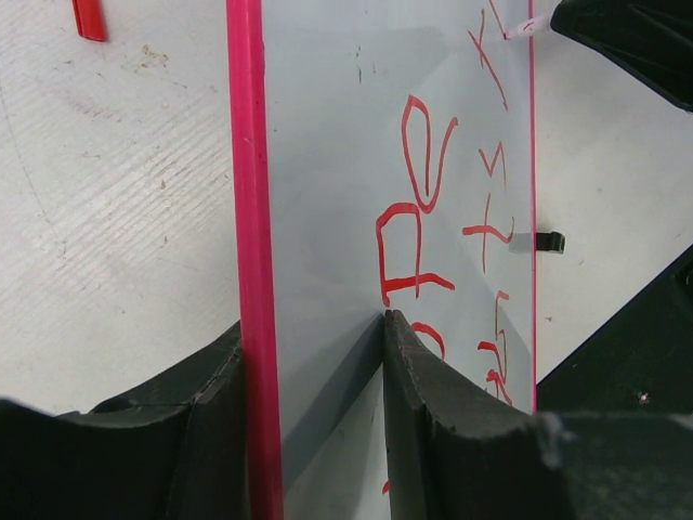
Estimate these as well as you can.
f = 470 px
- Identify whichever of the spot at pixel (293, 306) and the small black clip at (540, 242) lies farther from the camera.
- the small black clip at (540, 242)
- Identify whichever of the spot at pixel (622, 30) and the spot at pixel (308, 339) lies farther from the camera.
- the spot at pixel (622, 30)
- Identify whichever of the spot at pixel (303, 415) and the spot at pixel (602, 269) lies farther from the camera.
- the spot at pixel (602, 269)
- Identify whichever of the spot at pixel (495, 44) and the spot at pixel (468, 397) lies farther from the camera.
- the spot at pixel (495, 44)
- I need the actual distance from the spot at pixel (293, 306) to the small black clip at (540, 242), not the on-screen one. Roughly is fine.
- 0.28m
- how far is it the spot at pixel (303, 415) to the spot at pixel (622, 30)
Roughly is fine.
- 0.22m
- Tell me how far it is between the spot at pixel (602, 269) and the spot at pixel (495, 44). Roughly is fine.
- 0.22m
